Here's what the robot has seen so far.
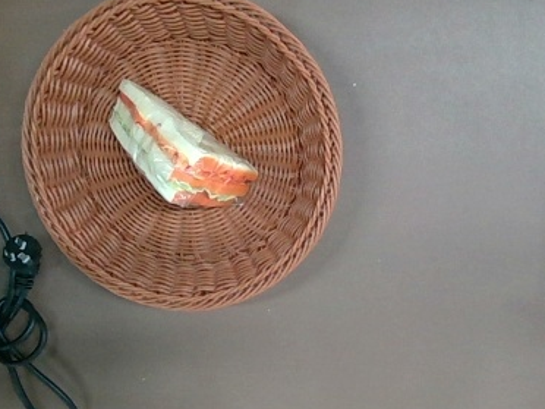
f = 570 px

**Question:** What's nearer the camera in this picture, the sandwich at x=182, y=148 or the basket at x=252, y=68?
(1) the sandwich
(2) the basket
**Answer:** 1

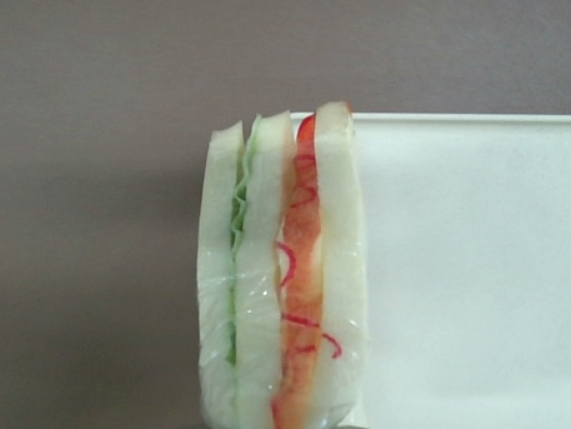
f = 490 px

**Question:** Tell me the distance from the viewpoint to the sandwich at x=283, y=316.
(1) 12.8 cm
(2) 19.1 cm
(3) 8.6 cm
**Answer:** 1

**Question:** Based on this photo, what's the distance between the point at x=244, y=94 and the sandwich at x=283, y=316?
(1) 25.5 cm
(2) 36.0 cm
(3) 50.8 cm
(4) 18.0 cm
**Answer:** 4

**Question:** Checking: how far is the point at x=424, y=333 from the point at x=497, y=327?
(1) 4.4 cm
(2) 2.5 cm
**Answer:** 1

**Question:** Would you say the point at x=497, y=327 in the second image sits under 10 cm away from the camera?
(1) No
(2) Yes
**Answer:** 1

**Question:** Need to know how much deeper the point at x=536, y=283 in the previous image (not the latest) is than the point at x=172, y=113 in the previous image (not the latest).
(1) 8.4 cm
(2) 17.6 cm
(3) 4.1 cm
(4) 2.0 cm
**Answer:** 1

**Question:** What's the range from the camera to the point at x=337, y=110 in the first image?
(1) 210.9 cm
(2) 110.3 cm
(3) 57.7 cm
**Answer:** 3

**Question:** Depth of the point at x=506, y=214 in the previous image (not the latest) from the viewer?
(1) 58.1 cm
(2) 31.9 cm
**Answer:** 1

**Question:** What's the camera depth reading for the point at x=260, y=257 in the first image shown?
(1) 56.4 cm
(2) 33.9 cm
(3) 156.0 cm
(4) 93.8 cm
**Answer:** 1

